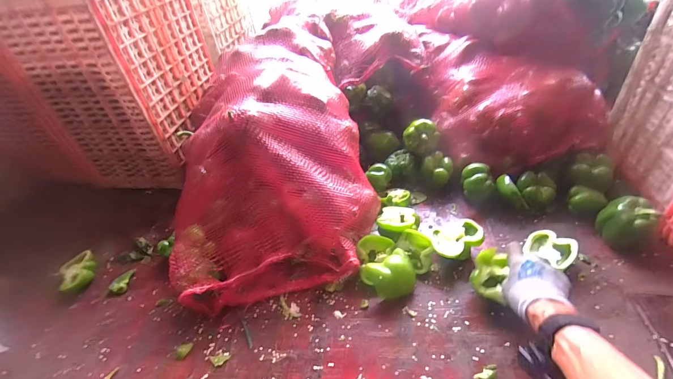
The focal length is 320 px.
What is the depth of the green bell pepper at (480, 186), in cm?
69.2
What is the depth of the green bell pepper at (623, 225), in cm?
57.2
